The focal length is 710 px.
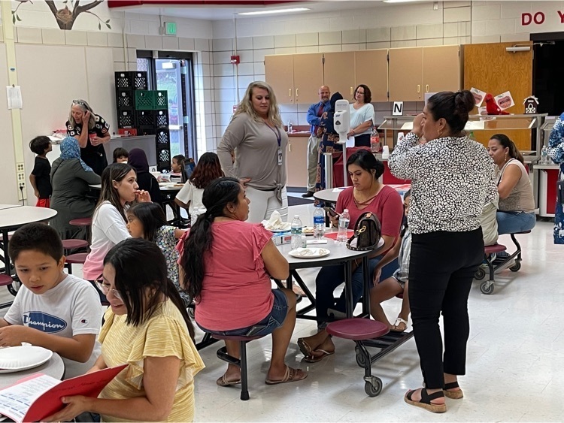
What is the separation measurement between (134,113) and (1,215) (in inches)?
205

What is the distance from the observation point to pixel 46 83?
979cm

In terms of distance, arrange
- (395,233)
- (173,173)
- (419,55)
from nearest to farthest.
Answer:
(395,233) < (173,173) < (419,55)

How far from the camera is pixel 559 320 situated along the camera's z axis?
5066mm

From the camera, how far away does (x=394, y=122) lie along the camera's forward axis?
841 centimetres

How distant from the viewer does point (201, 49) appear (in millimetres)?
12852

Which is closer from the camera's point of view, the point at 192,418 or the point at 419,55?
the point at 192,418

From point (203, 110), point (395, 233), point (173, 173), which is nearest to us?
point (395, 233)

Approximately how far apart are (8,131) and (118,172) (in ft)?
18.0

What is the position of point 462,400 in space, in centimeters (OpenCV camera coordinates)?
(97, 102, 379)

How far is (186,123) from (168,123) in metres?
1.35

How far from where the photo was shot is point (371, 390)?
153 inches

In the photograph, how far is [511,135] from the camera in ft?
33.9

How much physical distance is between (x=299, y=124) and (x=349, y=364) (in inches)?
336

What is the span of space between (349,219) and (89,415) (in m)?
2.59

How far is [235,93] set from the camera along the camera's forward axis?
13086 millimetres

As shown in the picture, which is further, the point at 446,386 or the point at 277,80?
the point at 277,80

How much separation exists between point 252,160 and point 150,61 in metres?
7.25

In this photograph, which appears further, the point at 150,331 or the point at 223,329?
the point at 223,329

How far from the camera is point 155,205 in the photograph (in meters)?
4.20

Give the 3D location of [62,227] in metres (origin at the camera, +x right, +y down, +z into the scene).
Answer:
(-2.19, 0.16, 7.02)

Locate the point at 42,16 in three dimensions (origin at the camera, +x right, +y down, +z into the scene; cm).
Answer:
(-327, -266, 963)

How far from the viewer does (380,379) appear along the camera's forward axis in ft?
13.2
